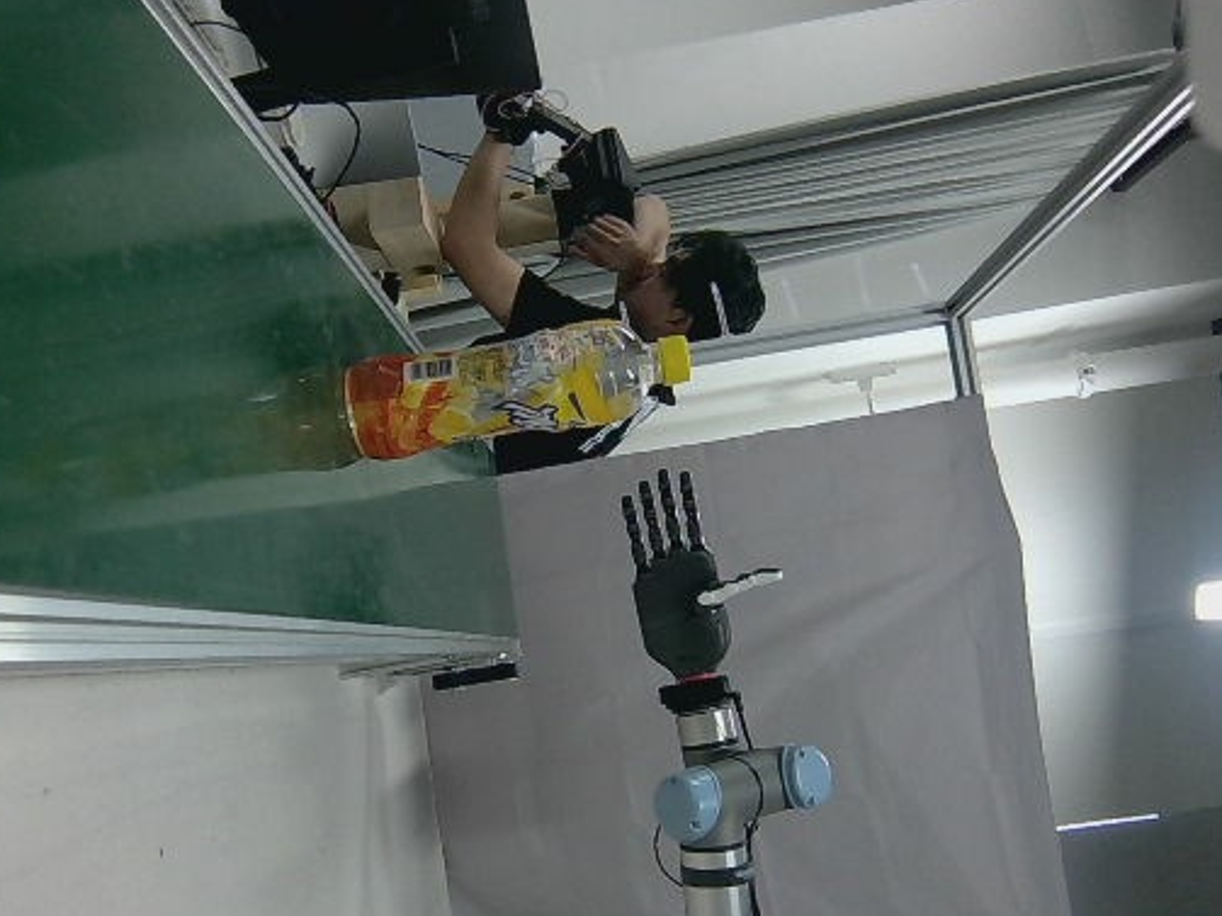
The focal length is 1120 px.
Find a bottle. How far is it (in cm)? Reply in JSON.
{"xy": [474, 399], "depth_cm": 73.9}
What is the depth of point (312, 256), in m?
0.67
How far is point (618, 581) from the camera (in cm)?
174.3
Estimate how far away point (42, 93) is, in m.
0.35
